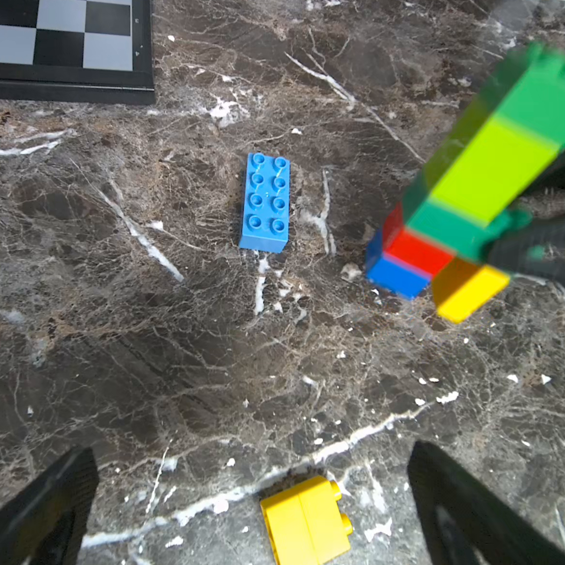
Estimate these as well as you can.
What's the depth of the blue brick located at (267, 201) in this frame? Give it in centimetres.
22.6
Report the blue brick located at (267, 201)'s offset above or below the gripper's aim line in the gripper's frame. Give it in centimetres. Count down as positive.
-2.8
How far apart sideways are the gripper tips and the yellow brick located at (466, 283), and in what direction? Give it in centimetres. Use signs: + is right.
+12.6
Would the yellow brick located at (466, 283) remain out ahead of the end effector after it moves 4.9 centimeters forward?
Yes
If the gripper were to line up with the blue brick located at (267, 201), would it shift left or right?
right
